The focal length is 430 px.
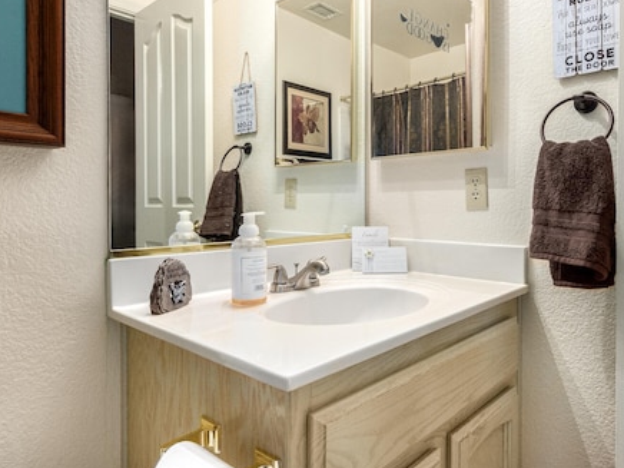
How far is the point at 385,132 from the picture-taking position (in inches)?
54.5

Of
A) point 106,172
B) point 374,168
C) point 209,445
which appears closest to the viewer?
point 209,445

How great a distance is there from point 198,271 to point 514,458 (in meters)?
0.92

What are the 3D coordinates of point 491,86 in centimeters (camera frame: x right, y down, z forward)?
(50, -41, 113)

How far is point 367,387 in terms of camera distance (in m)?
0.71

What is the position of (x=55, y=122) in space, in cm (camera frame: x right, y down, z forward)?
(-46, -21, 84)

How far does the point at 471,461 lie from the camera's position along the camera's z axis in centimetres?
93

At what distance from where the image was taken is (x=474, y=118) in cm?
115

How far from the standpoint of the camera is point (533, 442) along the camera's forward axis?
1.11m

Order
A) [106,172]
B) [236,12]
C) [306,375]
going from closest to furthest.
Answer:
[306,375] < [106,172] < [236,12]

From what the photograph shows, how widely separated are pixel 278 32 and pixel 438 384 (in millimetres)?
1076

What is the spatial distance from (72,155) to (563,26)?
1.13m

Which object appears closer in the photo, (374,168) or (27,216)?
(27,216)

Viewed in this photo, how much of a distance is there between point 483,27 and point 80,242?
110cm

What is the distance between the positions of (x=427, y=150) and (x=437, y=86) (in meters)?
0.19

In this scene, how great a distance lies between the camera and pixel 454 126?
47.1 inches

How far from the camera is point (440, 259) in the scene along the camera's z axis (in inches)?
50.2

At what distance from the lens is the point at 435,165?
1.28 meters

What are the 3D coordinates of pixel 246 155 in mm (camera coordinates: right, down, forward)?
(-175, -220, 1224)

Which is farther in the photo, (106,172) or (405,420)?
(106,172)

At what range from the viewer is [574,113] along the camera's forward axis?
98 cm

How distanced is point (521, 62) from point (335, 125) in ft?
2.04

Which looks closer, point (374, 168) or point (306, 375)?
point (306, 375)
